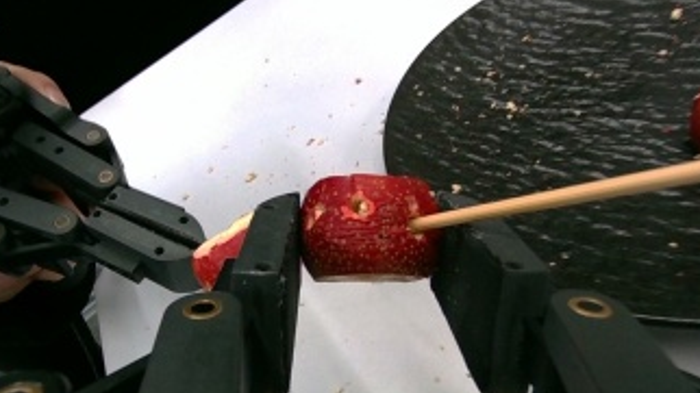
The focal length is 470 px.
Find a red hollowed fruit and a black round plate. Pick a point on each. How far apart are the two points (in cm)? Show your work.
Red hollowed fruit: pixel (359, 207), depth ≈ 9.1 cm
Black round plate: pixel (548, 90), depth ≈ 21.1 cm
Gap in the image plane ≈ 10.6 cm
Depth gap = 21.1 − 9.1 = 12.0 cm
Straight-line distance = √(gap in the image plane² + depth gap²) = √(10.6² + 12.0²) = 16.0 cm
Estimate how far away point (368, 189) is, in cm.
9.2
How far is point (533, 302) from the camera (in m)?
0.073
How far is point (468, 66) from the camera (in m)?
0.237
